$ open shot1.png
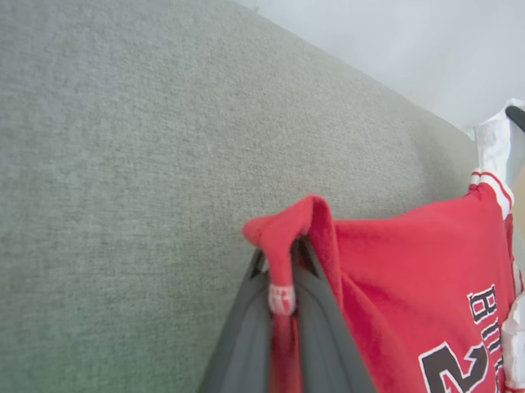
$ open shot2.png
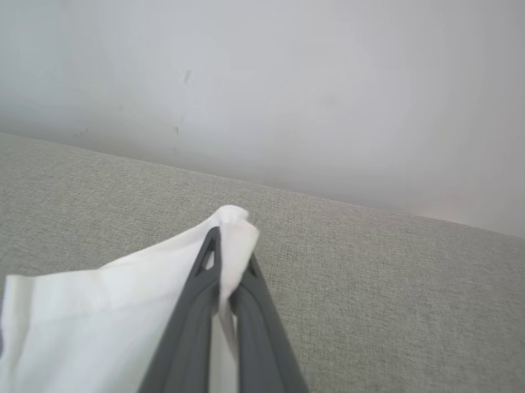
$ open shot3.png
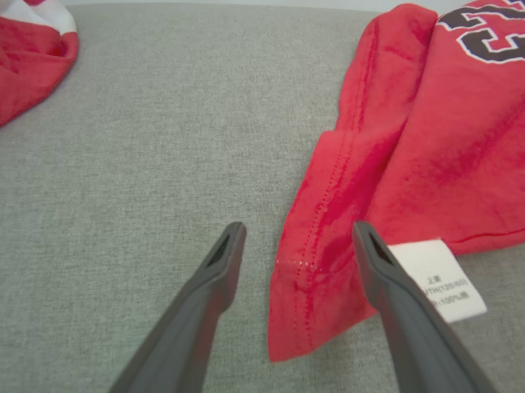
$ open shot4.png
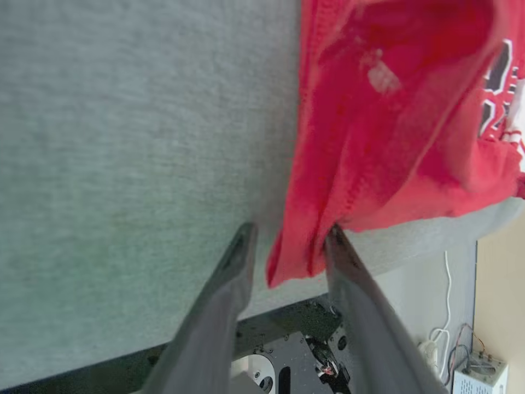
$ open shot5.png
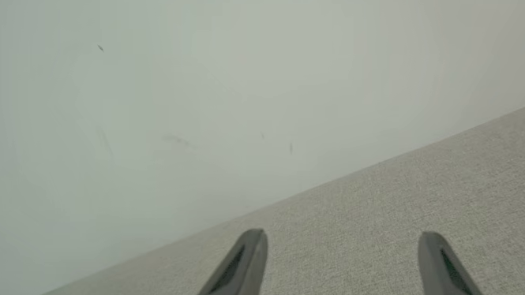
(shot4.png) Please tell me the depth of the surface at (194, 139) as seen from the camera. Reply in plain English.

8.2 cm, roughly.

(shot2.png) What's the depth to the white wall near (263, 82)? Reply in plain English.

The camera is 32.2 cm from the white wall near (263, 82).

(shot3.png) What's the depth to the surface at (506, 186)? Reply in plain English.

About 13.0 cm.

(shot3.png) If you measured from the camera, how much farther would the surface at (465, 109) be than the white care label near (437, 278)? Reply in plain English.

3.9 cm behind.

